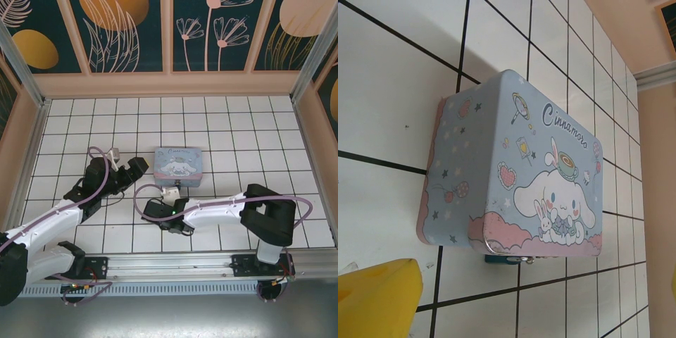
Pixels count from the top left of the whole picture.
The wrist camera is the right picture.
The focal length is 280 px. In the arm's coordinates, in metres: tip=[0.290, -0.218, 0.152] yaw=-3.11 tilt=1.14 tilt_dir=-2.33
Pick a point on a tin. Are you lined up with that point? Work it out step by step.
Tin: at (524, 162)
Spot straight below the gripper: (351, 256)
Offset right in the picture ≈ 0.070 m
Offset up in the picture ≈ 0.065 m
Picture right, in the arm's axes = (cos(yaw), sin(yaw)) = (cos(-3.11), sin(-3.11)) = (-1.000, -0.032)
Picture up, in the arm's axes = (-sin(yaw), cos(yaw)) = (0.032, -1.000)
Move = offset right × picture right + offset up × picture up = 0.070 × (-1.000, -0.032) + 0.065 × (0.032, -1.000) = (-0.068, -0.067) m
Goal = tip + move = (0.290, -0.218) + (-0.068, -0.067) = (0.222, -0.285) m
Distance to move = √((-0.068)² + (-0.067)²) = 0.095 m
Lined up (within 0.02 m)? 0.095 ≥ 0.02, so no
